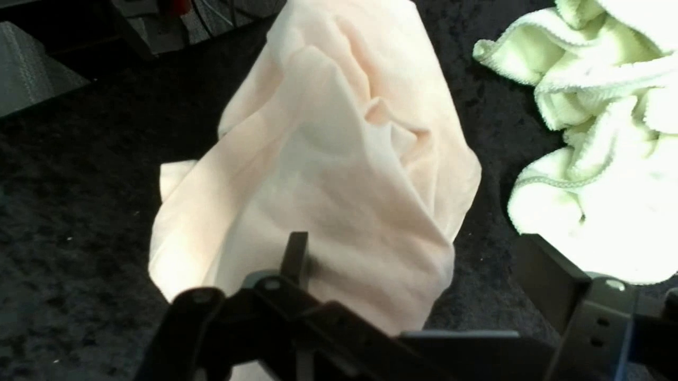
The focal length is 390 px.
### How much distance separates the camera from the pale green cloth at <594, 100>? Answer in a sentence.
The distance from the camera to the pale green cloth at <594, 100> comes out to 22.6 centimeters.

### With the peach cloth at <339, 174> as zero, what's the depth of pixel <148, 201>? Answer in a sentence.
The depth of pixel <148, 201> exceeds that of the peach cloth at <339, 174> by 5.9 centimeters.

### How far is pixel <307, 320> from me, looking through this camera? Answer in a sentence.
From where the picture was taken, pixel <307, 320> is about 9.0 centimeters away.

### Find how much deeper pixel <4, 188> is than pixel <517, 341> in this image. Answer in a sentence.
The camera's distance to pixel <4, 188> is greater than its distance to pixel <517, 341> by 12.5 centimeters.

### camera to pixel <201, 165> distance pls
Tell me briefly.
Pixel <201, 165> appears at a camera distance of 21.5 centimeters.

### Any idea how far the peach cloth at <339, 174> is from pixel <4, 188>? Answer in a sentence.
The Euclidean distance from the peach cloth at <339, 174> to pixel <4, 188> measures 19.5 centimeters.

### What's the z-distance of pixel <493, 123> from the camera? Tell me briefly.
The camera sees pixel <493, 123> at a depth of 26.2 centimeters.

